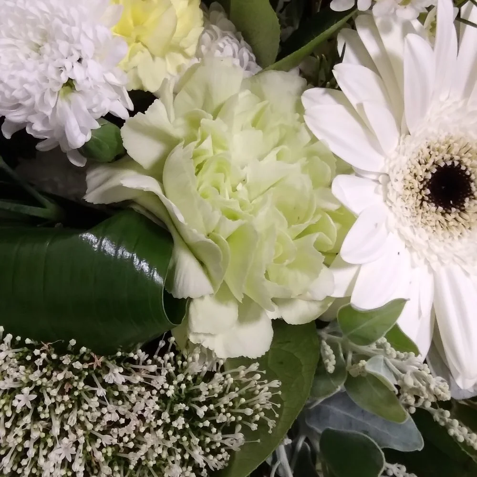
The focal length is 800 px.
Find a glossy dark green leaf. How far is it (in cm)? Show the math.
Pixel: (310, 37)
Opposite edges: (267, 69), (353, 9)
Size in the image = sqrt((353 - 267)**2 + (69 - 9)**2) = 105 px
Physical size ~ 2.8 cm
Depth = focal length * physical size / size in the image = 800 * 2.8 / 105 = 21.3 cm
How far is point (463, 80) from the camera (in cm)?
21.9
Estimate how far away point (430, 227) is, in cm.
22.7
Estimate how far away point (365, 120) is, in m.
0.21
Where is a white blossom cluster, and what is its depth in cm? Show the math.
Pixel: (396, 371)
Opposite edges: (321, 337), (450, 397)
Size in the image = sqrt((450 - 321)**2 + (397 - 337)**2) = 142 px
Physical size ~ 3.6 cm
Depth = focal length * physical size / size in the image = 800 * 3.6 / 142 = 20.3 cm
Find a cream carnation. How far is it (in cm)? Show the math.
Pixel: (233, 201)
Opposite edges: (192, 67), (266, 349)
Size in the image = sqrt((266 - 192)**2 + (349 - 67)**2) = 292 px
Physical size ~ 7.1 cm
Depth = focal length * physical size / size in the image = 800 * 7.1 / 292 = 19.5 cm
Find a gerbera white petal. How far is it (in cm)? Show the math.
Pixel: (417, 79)
Opposite edges: (413, 131), (419, 36)
Size in the image = sqrt((419 - 413)**2 + (131 - 36)**2) = 95 px
Physical size ~ 2.5 cm
Depth = focal length * physical size / size in the image = 800 * 2.5 / 95 = 21.1 cm
